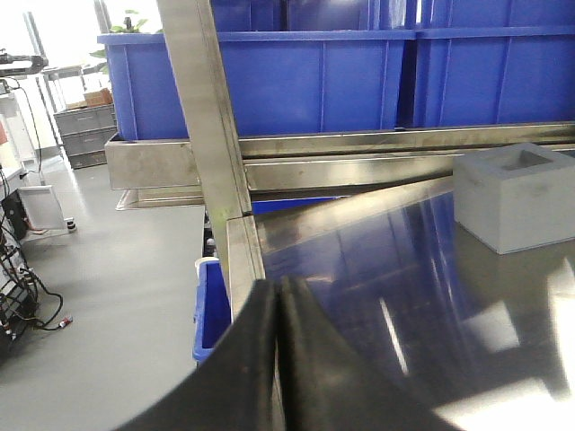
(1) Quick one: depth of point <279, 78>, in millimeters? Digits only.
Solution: 684
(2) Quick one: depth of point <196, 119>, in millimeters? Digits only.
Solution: 596
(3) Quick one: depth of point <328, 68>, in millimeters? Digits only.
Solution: 691
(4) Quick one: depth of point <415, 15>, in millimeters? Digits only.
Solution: 736
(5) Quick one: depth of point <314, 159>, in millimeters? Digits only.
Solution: 660
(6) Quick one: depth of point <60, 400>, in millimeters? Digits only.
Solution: 1467
